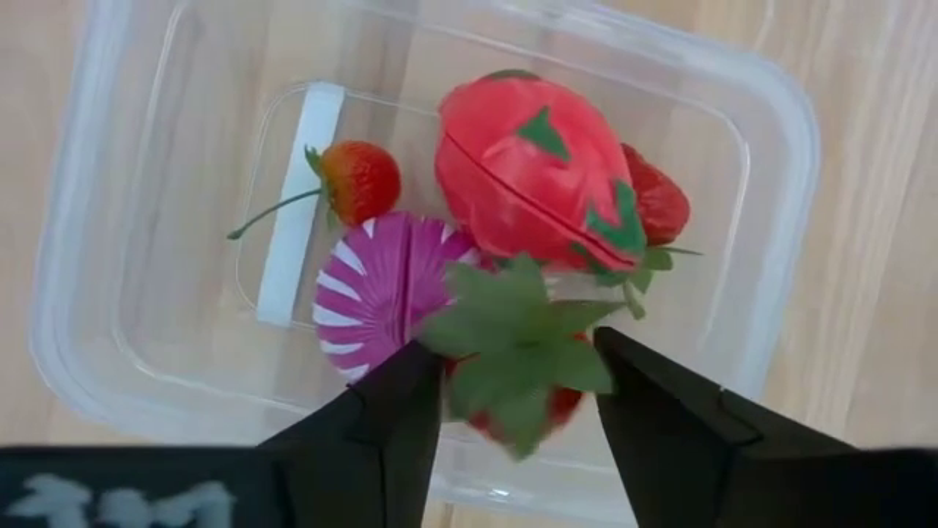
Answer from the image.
Of the small strawberry seen at (356, 175) and the large red strawberry seen at (535, 154), the one closer to the gripper's fingertips is the large red strawberry.
The left/right gap between the gripper fingers and the leafy strawberry seen at (504, 365) measures 4 millimeters left.
